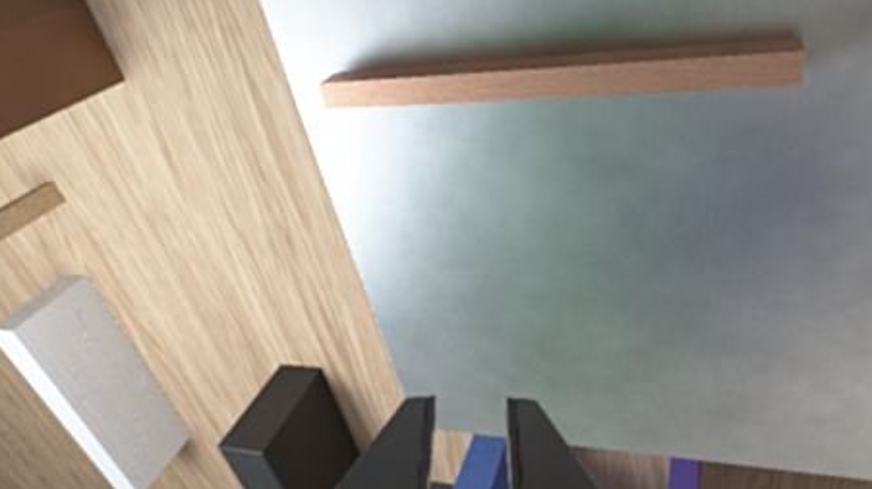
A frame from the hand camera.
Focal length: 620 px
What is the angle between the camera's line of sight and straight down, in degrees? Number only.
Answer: 40
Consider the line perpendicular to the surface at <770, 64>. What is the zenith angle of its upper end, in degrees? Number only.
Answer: 1
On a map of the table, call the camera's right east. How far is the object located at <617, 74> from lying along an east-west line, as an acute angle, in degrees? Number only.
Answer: 12
